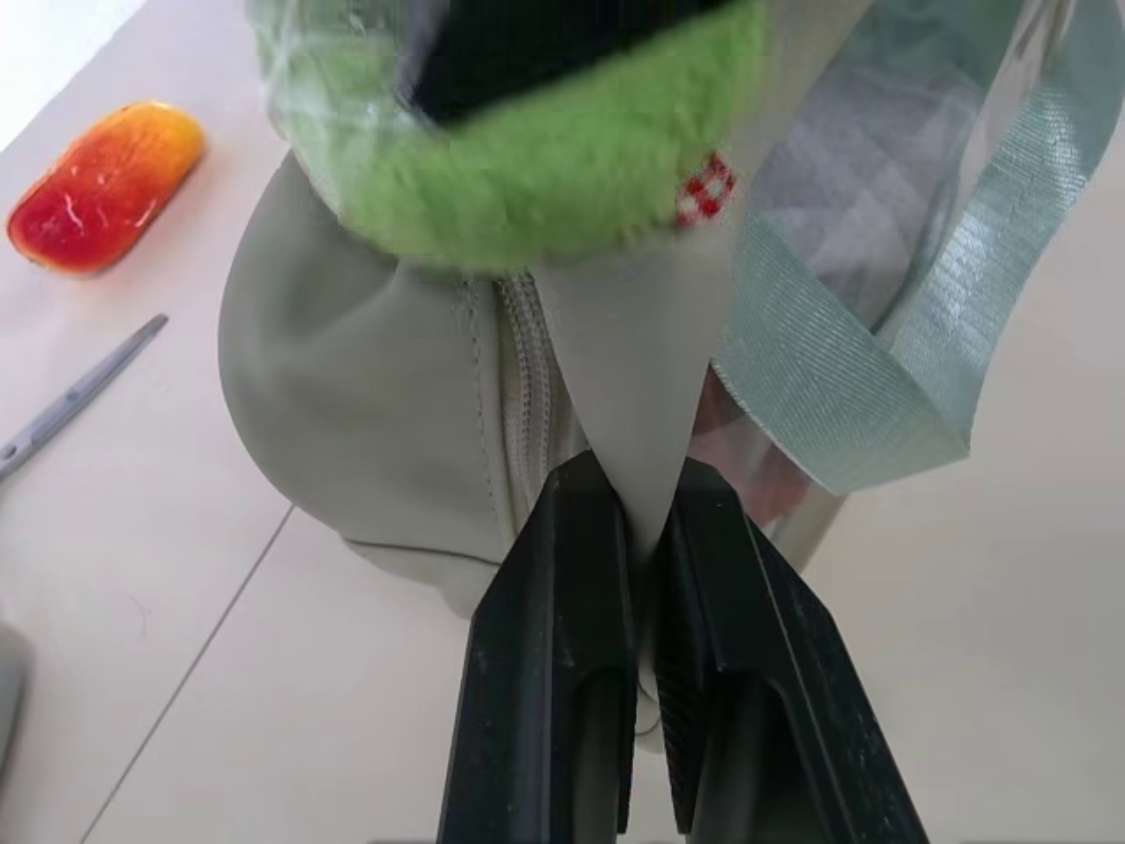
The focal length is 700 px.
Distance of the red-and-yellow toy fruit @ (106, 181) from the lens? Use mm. About 357 mm from the camera.
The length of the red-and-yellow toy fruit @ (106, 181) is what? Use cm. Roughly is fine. Maybe 11 cm.
